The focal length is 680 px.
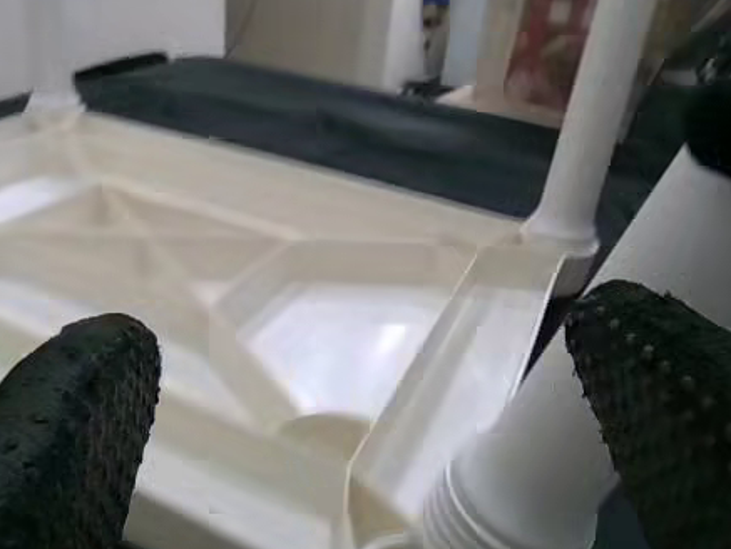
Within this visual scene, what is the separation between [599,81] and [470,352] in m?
0.212

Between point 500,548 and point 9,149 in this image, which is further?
point 9,149

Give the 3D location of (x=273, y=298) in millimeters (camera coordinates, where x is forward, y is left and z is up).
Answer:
(372, 51, -13)

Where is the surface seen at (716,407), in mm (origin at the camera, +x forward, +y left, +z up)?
(72, -36, -14)

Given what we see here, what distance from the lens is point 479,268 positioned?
42.9 cm

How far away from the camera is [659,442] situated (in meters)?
0.080

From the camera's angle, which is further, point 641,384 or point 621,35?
point 621,35

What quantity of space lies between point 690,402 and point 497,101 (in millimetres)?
875

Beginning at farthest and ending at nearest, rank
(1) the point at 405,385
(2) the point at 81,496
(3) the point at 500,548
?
(1) the point at 405,385 → (3) the point at 500,548 → (2) the point at 81,496

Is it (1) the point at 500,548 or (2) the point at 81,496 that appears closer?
(2) the point at 81,496

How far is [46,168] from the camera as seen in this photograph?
492mm

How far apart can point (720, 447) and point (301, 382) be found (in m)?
0.249

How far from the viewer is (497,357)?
341 millimetres

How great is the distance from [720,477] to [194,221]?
417mm

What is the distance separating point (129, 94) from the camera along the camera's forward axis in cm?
69.2

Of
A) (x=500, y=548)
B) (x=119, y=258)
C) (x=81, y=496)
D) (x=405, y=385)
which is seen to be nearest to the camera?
(x=81, y=496)

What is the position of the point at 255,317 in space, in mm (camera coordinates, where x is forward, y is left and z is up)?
(351, 58, -22)

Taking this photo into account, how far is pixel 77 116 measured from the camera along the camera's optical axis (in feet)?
1.805

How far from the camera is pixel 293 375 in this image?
1.020 feet

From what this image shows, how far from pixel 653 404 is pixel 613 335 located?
1.3cm

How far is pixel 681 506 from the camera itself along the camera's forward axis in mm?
76

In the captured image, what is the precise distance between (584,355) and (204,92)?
731 millimetres

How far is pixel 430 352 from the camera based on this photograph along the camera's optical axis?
0.323 m
